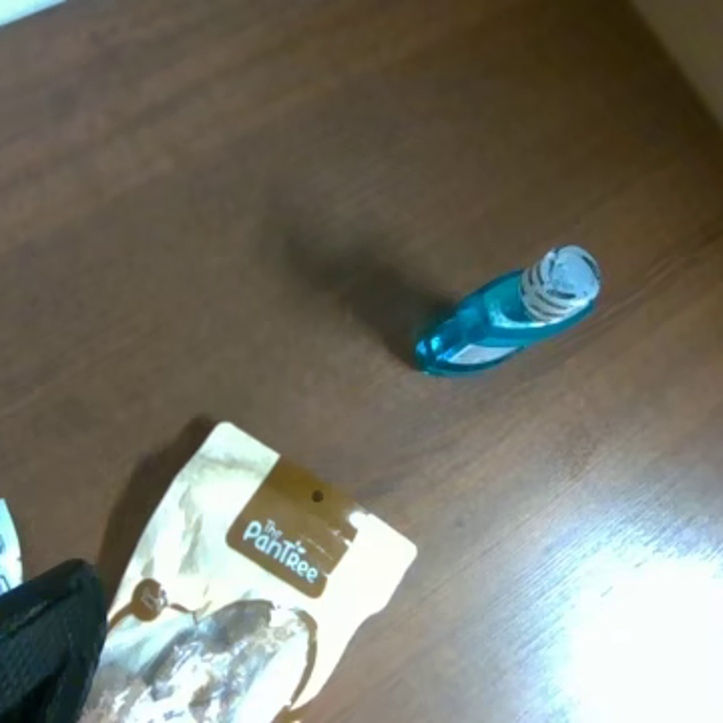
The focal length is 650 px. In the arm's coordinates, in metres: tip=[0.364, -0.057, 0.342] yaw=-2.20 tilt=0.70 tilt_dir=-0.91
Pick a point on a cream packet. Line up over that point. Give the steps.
Cream packet: at (270, 563)
Going straight down, the gripper lands at: (300, 535)
Error right in the image: about -0.017 m
Error up in the image: about -0.015 m
Image right, in the arm's axes = (cos(yaw), sin(yaw)) = (cos(-2.20), sin(-2.20)) = (-0.589, -0.808)
Image up, in the arm's axes = (-sin(yaw), cos(yaw)) = (0.808, -0.589)
Move = error right * image right + error up * image up = -0.017 * (-0.589, -0.808) + (-0.015) * (0.808, -0.589) = (-0.002, 0.023) m
Goal = tip + move = (0.364, -0.057) + (-0.002, 0.023) = (0.362, -0.034) m
Distance to move = sqrt((-0.002)^2 + 0.023^2) = 0.023 m
Lined up before moving (within 0.02 m)? 0.023 >= 0.02, so no
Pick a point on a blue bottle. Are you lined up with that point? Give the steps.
Blue bottle: at (537, 300)
Going straight down, the gripper lands at: (300, 535)
Error right in the image: about 0.106 m
Error up in the image: about 0.118 m
Image right, in the arm's axes = (cos(yaw), sin(yaw)) = (cos(-2.20), sin(-2.20)) = (-0.589, -0.808)
Image up, in the arm's axes = (-sin(yaw), cos(yaw)) = (0.808, -0.589)
Move = error right * image right + error up * image up = 0.106 * (-0.589, -0.808) + 0.118 * (0.808, -0.589) = (0.033, -0.155) m
Goal = tip + move = (0.364, -0.057) + (0.033, -0.155) = (0.397, -0.212) m
Distance to move = sqrt(0.033^2 + (-0.155)^2) = 0.158 m
Lined up (within 0.02 m)? 0.158 >= 0.02, so no
